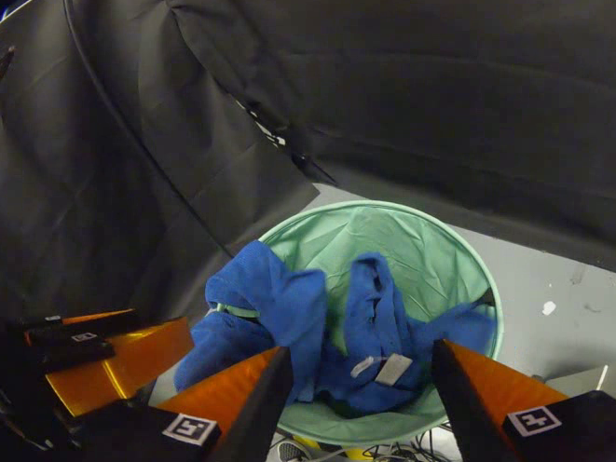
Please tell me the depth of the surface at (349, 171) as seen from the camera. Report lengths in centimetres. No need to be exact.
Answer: 98 centimeters
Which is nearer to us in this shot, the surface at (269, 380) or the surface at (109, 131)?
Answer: the surface at (269, 380)
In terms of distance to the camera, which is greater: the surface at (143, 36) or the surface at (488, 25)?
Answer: the surface at (143, 36)
